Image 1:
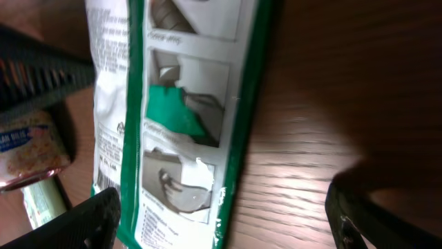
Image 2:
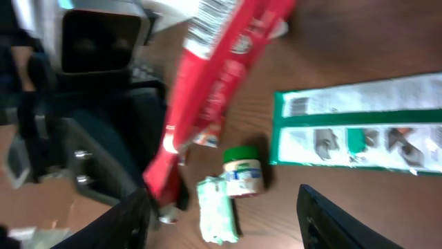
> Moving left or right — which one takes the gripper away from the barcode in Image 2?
left
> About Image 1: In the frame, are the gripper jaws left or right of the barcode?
right
